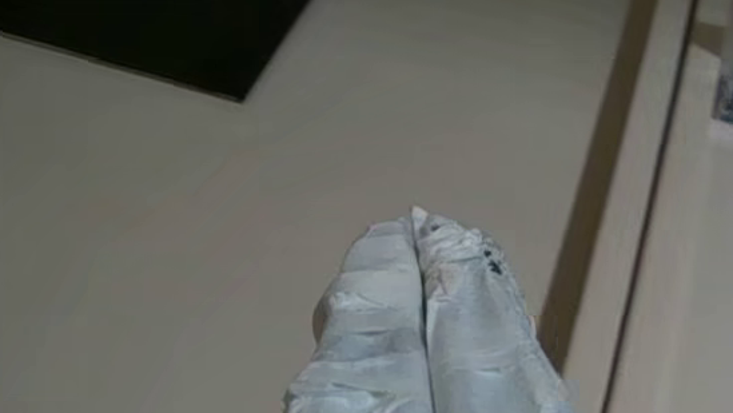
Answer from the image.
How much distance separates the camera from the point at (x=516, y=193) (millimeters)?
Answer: 369 millimeters.
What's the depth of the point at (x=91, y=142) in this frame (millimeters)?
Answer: 379 millimeters.
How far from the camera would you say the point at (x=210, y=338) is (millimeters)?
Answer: 319 millimeters.
